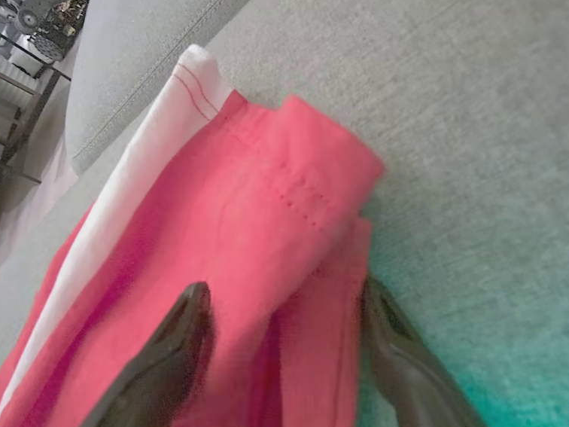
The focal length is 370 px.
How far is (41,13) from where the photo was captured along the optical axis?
2742mm

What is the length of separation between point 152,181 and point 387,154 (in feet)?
0.309

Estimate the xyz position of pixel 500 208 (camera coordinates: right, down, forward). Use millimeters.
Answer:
(50, -1, 86)

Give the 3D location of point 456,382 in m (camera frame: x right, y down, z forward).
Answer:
(0.034, 0.033, 0.069)

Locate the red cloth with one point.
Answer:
(219, 226)

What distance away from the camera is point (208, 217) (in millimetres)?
137

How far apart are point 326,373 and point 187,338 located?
0.034m

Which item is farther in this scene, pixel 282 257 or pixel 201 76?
pixel 201 76

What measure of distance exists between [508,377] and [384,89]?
9.0 centimetres

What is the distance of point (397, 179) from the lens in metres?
0.106

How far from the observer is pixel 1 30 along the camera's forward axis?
3.073 meters

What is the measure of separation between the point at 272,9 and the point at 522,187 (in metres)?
0.171

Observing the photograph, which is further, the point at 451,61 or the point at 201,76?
the point at 201,76

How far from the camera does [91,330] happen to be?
0.481ft

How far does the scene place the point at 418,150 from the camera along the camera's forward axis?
10.6cm

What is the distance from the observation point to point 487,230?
0.086m

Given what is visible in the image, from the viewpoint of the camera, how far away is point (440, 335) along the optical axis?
0.082m

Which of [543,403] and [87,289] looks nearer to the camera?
[543,403]
